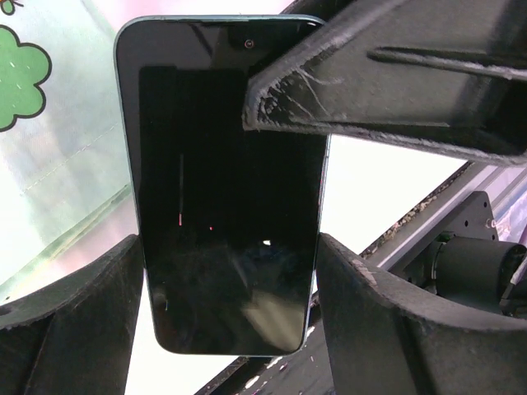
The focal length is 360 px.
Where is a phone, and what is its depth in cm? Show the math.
Location: (228, 180)
Endpoints: (134, 189), (321, 182)
Apparent span = sqrt((321 - 134)**2 + (189 - 182)**2) = 187 px
Physical span ~ 6.8 cm
Depth = focal length * physical span / apparent span = 360 * 6.8 / 187 = 13.1 cm
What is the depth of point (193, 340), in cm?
15.4
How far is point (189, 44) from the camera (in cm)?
11.0
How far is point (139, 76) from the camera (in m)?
0.116
